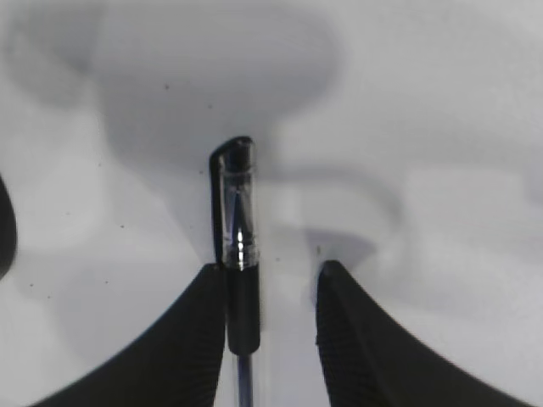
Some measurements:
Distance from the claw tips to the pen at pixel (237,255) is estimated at 1.6 cm.
